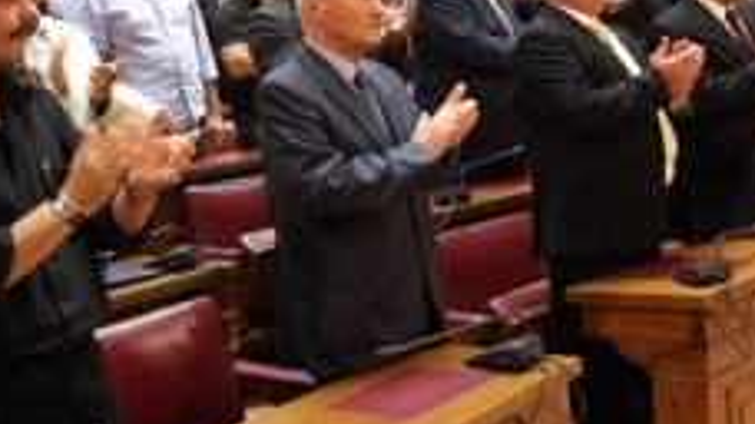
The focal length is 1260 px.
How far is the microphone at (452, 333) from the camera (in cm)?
250.6
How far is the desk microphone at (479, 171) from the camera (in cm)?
401.6
